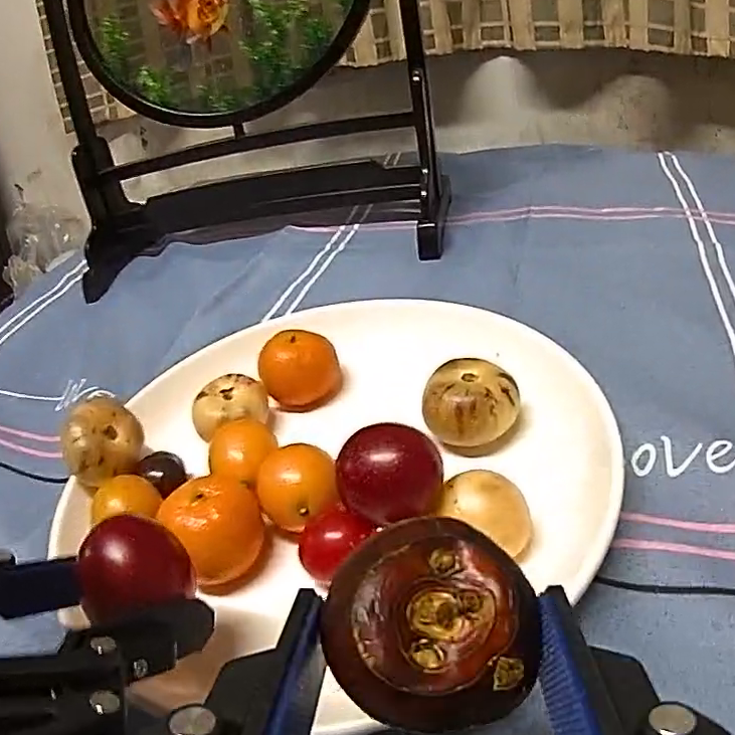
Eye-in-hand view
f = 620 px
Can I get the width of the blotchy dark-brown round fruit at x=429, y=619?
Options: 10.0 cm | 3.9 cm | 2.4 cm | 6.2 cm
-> 3.9 cm
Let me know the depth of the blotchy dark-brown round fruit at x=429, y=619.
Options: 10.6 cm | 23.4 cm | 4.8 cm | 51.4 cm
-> 10.6 cm
